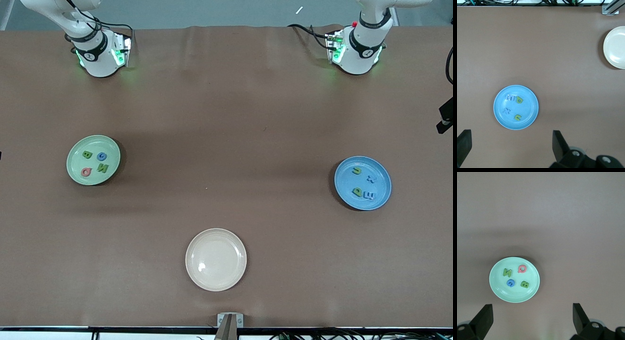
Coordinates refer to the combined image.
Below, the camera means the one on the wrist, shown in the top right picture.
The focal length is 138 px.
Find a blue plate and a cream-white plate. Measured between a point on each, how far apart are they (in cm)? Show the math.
Blue plate: pixel (531, 108), depth: about 63.0 cm
Cream-white plate: pixel (619, 47), depth: about 65.5 cm
Offset across the image: about 51.7 cm
Depth offset = 65.5 - 63.0 = 2.5 cm
Total distance = sqrt(offset across the image^2 + depth offset^2) = sqrt(51.7^2 + 2.5^2) = 51.8 cm
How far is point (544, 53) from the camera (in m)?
0.65
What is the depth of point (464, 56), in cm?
62.4
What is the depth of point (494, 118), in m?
0.63
